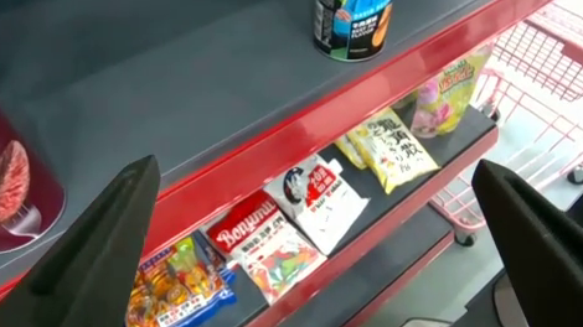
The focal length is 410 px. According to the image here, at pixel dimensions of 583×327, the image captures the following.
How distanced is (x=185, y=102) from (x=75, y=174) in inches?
3.97

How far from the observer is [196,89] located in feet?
1.131

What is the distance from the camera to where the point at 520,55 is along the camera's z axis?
831 mm

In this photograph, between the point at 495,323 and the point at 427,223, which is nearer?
the point at 495,323

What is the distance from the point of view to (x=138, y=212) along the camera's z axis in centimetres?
10.8

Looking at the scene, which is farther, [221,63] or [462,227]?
[462,227]

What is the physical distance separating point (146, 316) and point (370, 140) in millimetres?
522

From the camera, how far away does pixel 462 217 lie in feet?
4.069

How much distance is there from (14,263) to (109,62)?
0.198 metres

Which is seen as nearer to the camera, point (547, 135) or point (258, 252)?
point (258, 252)

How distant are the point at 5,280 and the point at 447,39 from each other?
0.408 m

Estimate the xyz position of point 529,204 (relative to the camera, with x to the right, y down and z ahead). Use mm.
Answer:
(63, 11, 108)

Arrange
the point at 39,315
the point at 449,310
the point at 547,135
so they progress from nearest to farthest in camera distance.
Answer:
the point at 39,315, the point at 449,310, the point at 547,135

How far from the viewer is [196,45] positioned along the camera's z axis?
0.385 meters

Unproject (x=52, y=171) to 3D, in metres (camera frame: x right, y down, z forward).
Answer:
(-0.173, 0.006, 0.291)

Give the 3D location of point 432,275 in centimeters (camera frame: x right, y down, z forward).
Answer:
(43.9, 35.1, 124.6)

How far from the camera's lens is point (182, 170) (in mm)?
291

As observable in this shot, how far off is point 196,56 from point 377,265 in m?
0.922

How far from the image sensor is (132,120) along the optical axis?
323 mm

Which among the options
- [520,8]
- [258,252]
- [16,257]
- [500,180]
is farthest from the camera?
[258,252]

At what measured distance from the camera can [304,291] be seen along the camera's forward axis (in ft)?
2.246

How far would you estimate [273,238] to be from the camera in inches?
26.78

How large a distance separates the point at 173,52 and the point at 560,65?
0.742 metres
